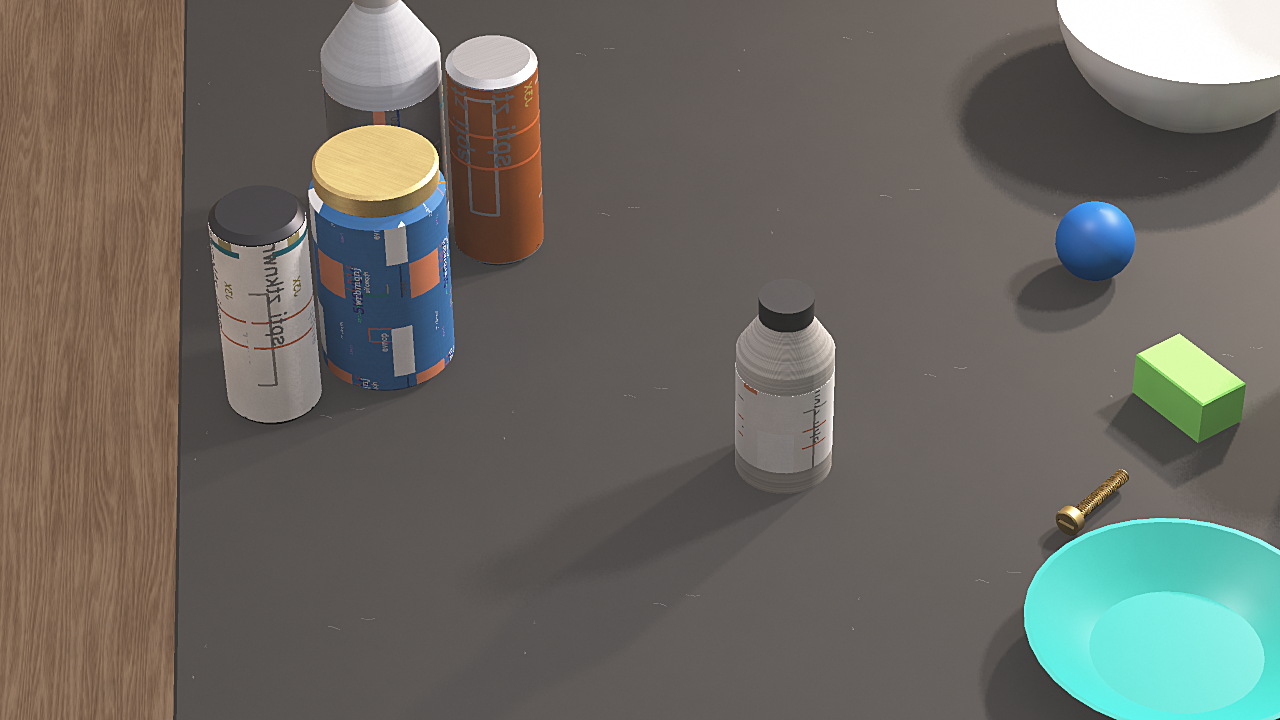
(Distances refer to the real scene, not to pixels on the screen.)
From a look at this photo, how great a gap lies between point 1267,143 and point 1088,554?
1.392ft

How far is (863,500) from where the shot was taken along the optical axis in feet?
6.13

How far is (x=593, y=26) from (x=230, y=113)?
0.810 feet

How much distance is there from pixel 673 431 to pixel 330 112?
28.4cm

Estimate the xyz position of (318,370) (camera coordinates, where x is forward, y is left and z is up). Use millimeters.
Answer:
(1922, 181, -6)

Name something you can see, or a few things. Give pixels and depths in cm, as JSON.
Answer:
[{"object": "can", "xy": [495, 149], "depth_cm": 197.4}, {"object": "jar", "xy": [382, 257], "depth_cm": 187.6}]

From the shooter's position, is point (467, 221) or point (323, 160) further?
point (467, 221)

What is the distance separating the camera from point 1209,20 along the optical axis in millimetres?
2194

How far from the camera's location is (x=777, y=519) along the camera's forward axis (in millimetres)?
1857

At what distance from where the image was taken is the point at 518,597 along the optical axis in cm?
181.2

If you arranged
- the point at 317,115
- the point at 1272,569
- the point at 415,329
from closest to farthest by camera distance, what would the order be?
the point at 1272,569 → the point at 415,329 → the point at 317,115

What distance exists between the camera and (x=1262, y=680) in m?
1.75

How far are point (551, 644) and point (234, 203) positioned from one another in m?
0.30

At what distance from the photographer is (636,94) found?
2.17m

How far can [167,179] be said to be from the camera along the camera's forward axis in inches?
130.24

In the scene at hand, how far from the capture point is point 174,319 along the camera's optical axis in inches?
123.64

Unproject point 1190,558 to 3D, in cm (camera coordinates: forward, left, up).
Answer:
(181.0, -29.1, -10.5)

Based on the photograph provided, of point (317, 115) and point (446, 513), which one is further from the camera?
point (317, 115)
